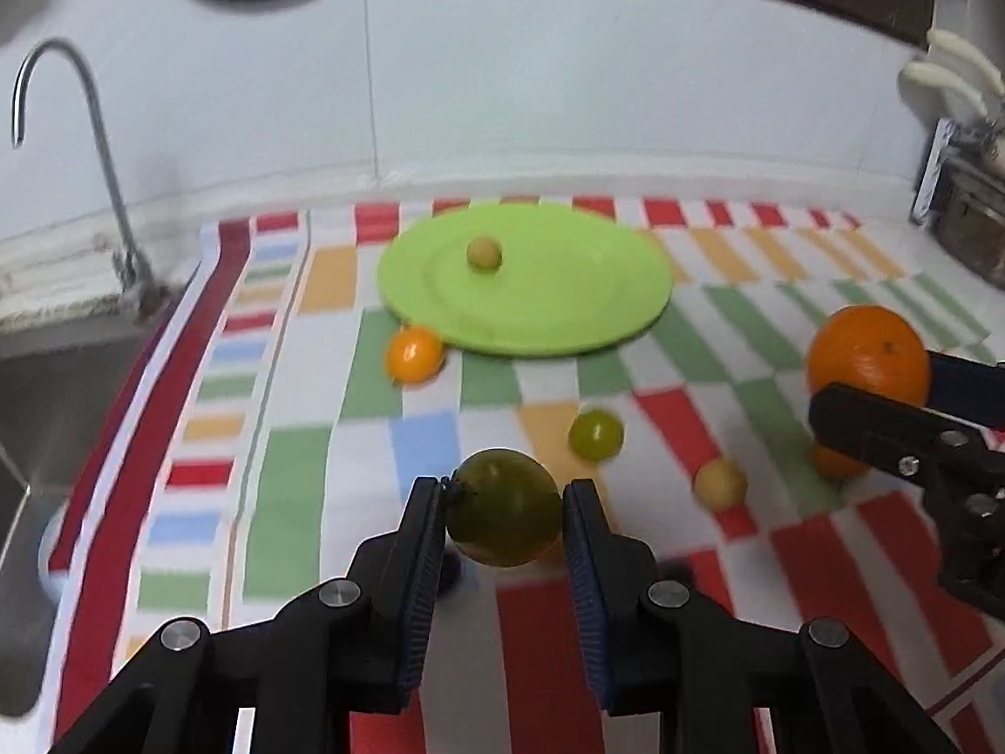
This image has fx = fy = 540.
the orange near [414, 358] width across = 3.4 cm
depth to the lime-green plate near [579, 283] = 40.1 cm
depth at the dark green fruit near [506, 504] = 11.2 cm
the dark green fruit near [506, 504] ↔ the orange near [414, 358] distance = 20.0 cm
